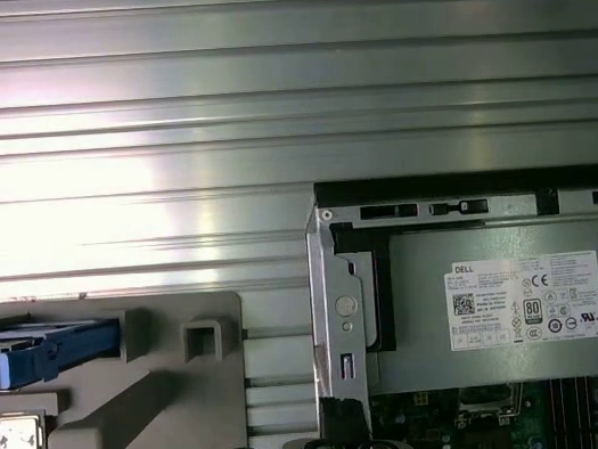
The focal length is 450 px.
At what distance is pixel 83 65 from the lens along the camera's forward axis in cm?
39.1

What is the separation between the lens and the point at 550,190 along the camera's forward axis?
8.29 inches

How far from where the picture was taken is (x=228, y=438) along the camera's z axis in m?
0.356

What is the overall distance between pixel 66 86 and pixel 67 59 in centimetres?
2.3

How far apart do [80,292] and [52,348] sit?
0.140m

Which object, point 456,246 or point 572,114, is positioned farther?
point 572,114

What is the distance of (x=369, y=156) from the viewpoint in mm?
384

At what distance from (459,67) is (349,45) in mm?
98

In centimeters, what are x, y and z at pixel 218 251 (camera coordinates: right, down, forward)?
(-6.7, 2.3, 37.6)

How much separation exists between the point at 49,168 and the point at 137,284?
0.123m

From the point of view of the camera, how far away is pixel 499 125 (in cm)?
38.7

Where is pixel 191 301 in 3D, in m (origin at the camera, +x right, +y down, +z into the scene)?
(-0.087, 0.063, 0.367)

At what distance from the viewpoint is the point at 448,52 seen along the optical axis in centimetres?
39.3

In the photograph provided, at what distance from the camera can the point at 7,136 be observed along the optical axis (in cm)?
38.5

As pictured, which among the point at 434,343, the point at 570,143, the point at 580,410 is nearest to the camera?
the point at 434,343

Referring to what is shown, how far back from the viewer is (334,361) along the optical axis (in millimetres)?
198

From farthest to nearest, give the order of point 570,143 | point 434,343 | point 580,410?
point 570,143 > point 580,410 > point 434,343

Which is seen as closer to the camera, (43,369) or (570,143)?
(43,369)

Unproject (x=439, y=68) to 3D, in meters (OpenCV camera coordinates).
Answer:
(0.121, -0.134, 0.392)

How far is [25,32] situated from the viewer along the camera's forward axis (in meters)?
0.393

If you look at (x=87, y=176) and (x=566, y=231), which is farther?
(x=87, y=176)

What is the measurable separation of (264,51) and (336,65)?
0.205 feet

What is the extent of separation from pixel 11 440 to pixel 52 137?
244mm
